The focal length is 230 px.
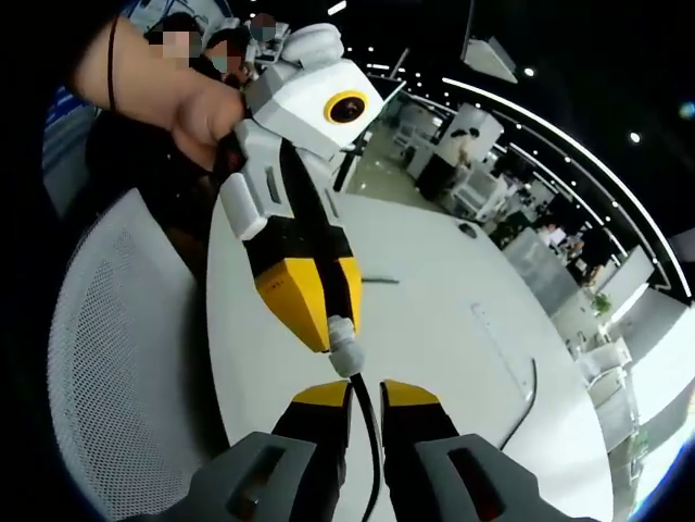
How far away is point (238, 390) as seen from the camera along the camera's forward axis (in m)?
0.219

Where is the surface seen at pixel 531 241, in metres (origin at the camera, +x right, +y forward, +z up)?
(0.876, 0.912, 0.140)

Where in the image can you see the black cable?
(373, 435)

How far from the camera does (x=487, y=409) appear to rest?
1.084ft

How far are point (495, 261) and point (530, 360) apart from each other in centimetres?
48.9

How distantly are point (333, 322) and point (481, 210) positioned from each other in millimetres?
2825

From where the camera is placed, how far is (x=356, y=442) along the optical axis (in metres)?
0.229

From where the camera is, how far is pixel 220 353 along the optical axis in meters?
0.239

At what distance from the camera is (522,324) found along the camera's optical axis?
61.1 cm

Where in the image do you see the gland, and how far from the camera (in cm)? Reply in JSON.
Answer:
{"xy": [345, 353], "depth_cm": 11.5}

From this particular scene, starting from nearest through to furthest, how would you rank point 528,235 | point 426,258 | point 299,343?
point 299,343 → point 426,258 → point 528,235

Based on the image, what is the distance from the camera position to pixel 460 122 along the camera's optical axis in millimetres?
3896

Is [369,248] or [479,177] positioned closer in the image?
[369,248]

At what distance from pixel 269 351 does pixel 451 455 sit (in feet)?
0.905

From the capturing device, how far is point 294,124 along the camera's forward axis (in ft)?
0.390

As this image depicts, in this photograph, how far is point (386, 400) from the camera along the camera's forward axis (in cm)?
8.2

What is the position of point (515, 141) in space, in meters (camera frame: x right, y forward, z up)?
(3.617, 3.746, 2.931)

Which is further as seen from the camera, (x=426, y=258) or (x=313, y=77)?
(x=426, y=258)

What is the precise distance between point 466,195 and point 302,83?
2.884 m
